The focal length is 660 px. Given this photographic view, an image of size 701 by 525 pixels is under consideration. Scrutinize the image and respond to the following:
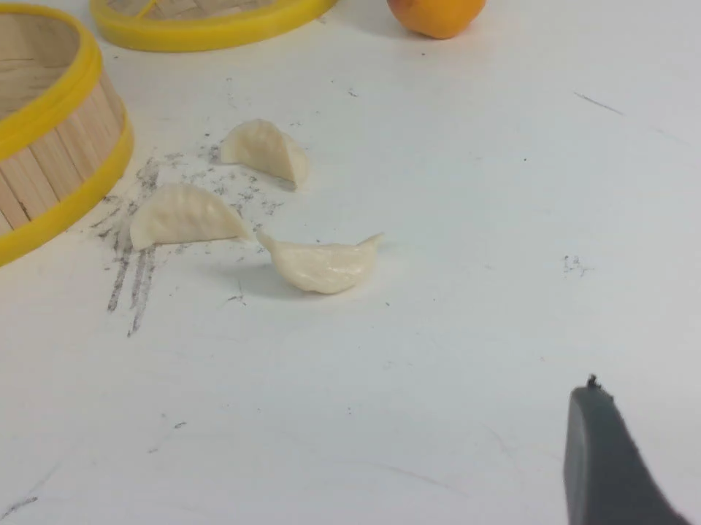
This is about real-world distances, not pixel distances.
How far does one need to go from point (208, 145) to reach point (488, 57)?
0.21 meters

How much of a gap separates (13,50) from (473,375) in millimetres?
408

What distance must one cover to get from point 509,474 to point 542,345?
0.210 feet

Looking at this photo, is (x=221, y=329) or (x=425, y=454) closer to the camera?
(x=425, y=454)

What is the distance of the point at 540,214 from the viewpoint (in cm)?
34.4

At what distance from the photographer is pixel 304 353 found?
29.7cm

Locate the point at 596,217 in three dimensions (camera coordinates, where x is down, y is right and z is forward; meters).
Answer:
(-0.023, 0.128, 0.336)

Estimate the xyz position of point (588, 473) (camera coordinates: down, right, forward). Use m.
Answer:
(0.028, 0.031, 0.085)

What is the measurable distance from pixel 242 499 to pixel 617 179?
0.834 ft

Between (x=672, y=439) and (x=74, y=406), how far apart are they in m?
0.24

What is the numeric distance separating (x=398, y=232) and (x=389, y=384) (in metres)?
0.10

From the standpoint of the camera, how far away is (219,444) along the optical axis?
10.56 inches

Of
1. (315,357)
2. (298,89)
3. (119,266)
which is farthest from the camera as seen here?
(298,89)

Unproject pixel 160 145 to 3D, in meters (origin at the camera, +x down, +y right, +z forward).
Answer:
(-0.076, -0.123, 0.444)

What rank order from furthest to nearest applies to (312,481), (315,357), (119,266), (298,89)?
(298,89) → (119,266) → (315,357) → (312,481)

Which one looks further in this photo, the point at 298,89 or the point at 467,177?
the point at 298,89

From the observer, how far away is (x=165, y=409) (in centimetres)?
28.5

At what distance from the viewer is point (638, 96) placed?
0.41m

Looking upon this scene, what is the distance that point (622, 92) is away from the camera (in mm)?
422

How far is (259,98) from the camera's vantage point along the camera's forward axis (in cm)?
47.5

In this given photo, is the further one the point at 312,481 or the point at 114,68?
the point at 114,68

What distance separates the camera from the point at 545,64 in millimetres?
461

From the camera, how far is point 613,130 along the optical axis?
392mm
